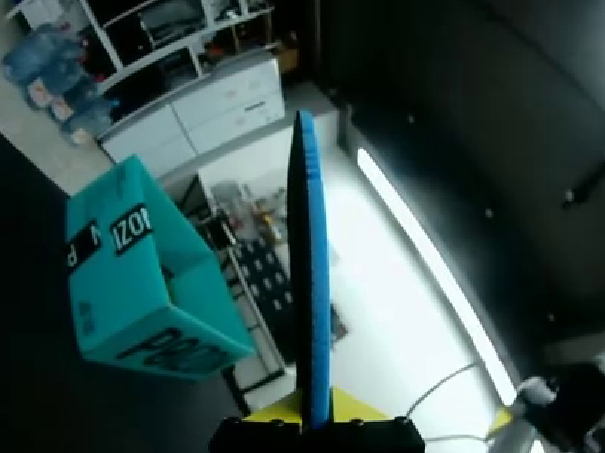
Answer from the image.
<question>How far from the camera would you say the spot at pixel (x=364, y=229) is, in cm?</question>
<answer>approximately 358.6 centimeters</answer>
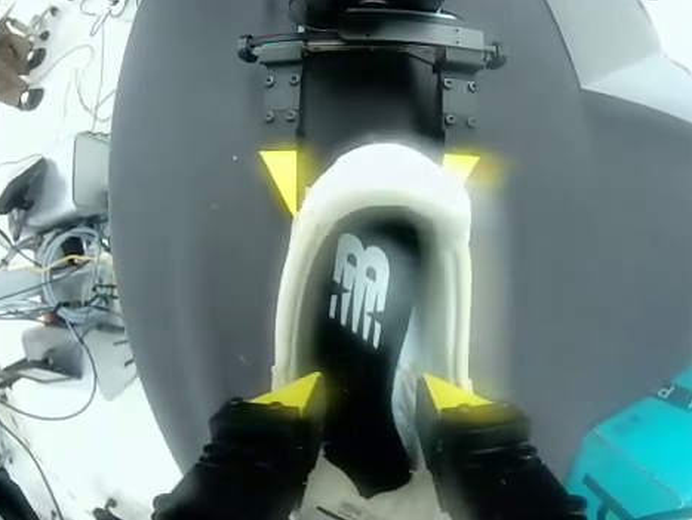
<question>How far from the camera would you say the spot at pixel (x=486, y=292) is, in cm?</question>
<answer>approximately 20.1 centimeters</answer>
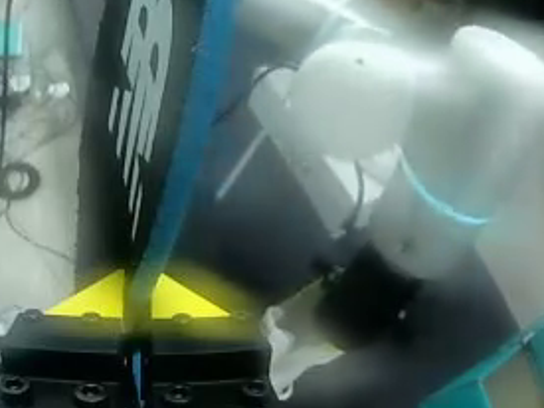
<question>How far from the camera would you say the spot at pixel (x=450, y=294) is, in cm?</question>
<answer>approximately 75.5 centimeters</answer>
